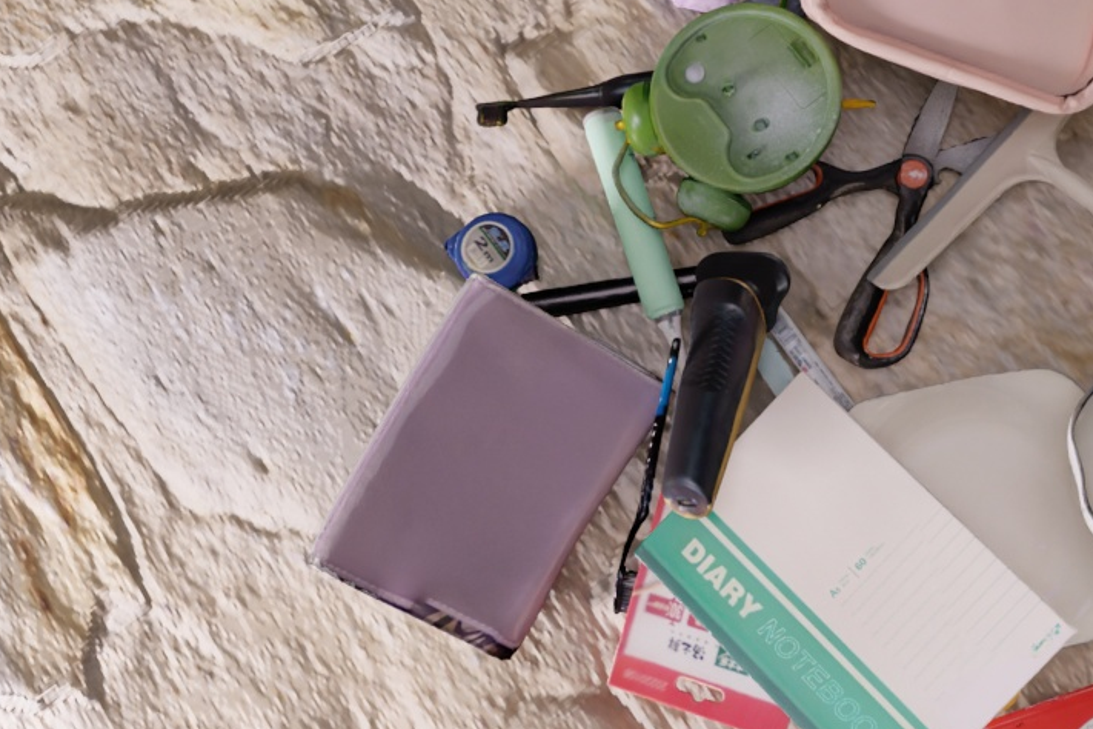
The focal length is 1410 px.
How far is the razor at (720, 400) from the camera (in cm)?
83.5
